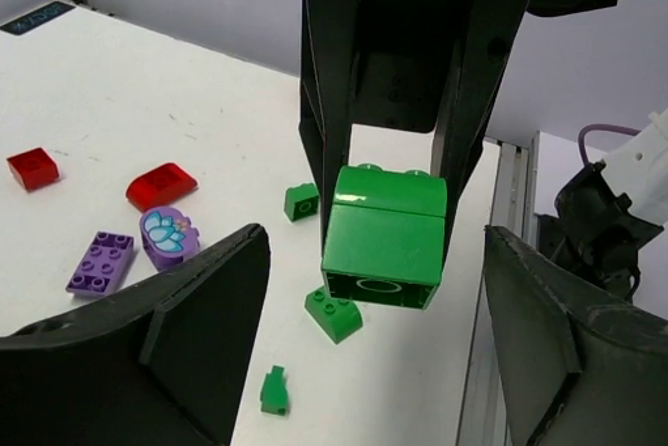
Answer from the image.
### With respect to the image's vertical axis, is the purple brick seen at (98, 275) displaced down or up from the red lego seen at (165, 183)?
down

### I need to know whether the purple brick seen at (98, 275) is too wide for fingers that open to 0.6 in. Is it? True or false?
true

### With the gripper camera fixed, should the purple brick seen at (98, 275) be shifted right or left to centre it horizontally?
right

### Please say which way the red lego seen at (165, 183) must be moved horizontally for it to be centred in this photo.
right

